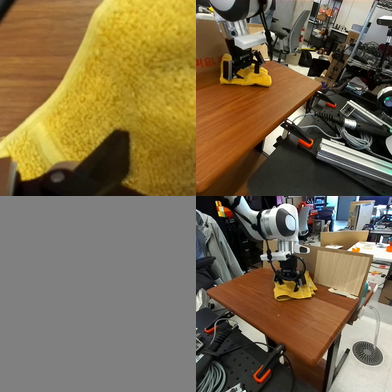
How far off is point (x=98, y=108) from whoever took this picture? About 5.9 inches.
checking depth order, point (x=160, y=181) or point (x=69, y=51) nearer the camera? Point (x=160, y=181).
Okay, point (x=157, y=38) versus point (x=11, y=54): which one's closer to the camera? Point (x=157, y=38).
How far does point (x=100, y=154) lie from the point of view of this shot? About 4.9 inches.
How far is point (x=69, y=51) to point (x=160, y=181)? About 3.2 inches.
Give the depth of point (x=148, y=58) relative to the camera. About 5.5 inches.
